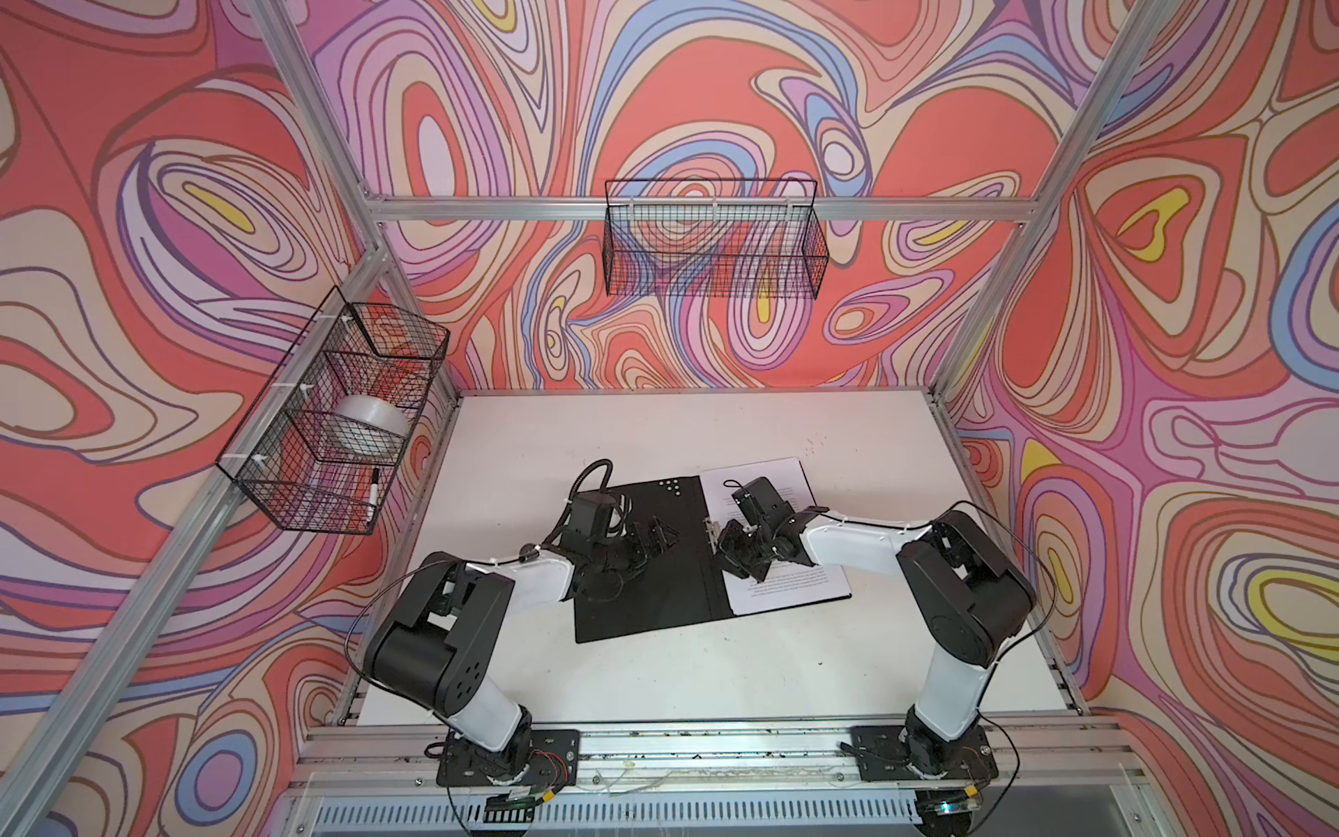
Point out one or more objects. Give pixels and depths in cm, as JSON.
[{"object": "orange black folder", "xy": [687, 585], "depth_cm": 91.6}, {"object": "aluminium front rail", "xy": [333, 757], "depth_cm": 75.7}, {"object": "white tape roll", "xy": [367, 427], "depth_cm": 70.9}, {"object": "aluminium frame back bar", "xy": [786, 209], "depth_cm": 90.4}]
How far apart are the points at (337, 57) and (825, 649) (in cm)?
118.6
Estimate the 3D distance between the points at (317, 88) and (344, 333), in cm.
36.2
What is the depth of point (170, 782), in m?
0.559
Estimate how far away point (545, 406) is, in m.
1.247
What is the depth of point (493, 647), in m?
0.498
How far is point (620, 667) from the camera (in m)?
0.848
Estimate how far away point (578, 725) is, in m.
0.777
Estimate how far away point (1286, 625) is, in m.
0.561
